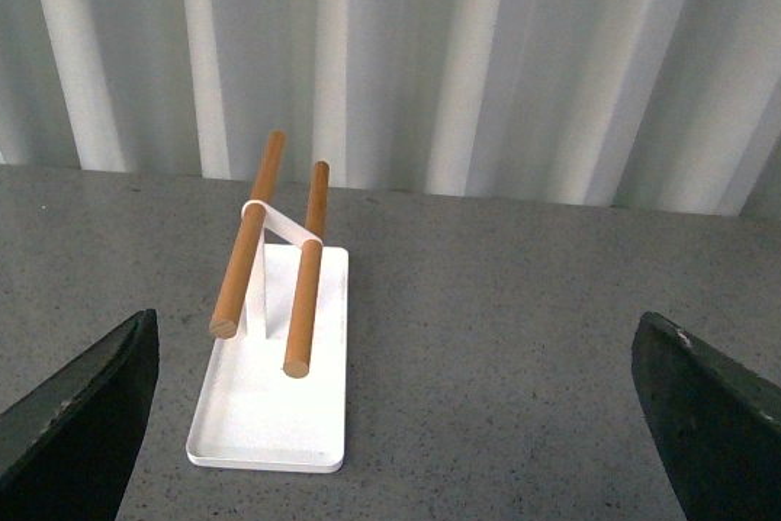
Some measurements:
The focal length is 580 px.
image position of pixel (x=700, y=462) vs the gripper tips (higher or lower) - lower
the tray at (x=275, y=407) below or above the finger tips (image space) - below
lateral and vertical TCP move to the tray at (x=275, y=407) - left by 55 millimetres, down by 268 millimetres
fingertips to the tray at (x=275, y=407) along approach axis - 221 millimetres
